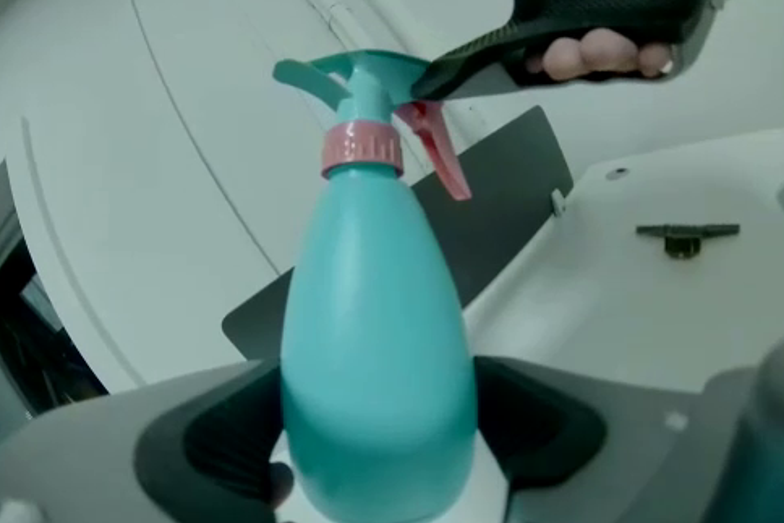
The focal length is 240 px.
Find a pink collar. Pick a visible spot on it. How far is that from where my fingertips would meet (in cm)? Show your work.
Where the fingertips would meet: pixel (389, 350), depth ≈ 11.0 cm
Pink collar: pixel (362, 149), depth ≈ 9.6 cm
Forward = object depth − fingertip depth = 9.6 − 11.0 = -1.4 cm
Right of the fingertips ≈ -1.2 cm
Down from the fingertips ≈ -8.9 cm
Distance = √(forward² + right² + down²) = √((-1.4)² + (-1.2)² + (-8.9)²) = 9.1 cm
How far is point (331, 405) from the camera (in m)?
0.070
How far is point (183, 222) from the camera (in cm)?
47.6
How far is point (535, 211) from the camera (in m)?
0.470
